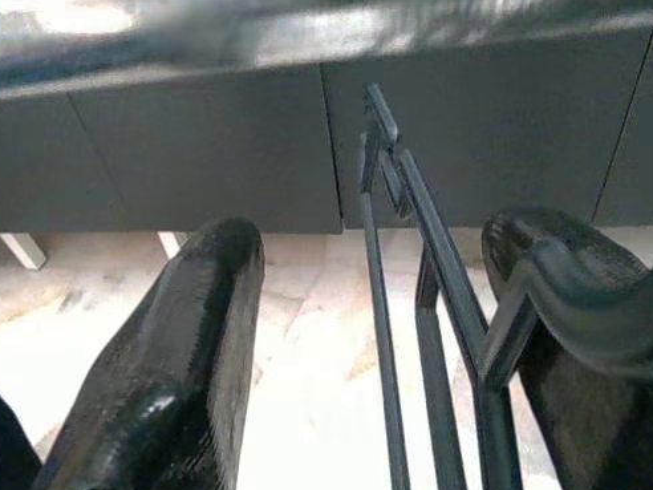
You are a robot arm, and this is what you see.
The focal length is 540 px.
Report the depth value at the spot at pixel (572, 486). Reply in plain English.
The camera is 0.075 m from the spot at pixel (572, 486).
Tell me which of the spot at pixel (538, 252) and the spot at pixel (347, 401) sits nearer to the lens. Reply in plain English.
That would be the spot at pixel (538, 252).
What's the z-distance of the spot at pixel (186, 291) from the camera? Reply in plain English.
Somewhere near 0.068 m.
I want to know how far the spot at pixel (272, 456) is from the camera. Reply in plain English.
It's 0.765 m away.
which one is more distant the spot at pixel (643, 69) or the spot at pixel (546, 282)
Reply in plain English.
The spot at pixel (643, 69) is the farther one.
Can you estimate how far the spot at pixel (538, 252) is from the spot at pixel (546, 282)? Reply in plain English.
Around 0.005 m, point to point.
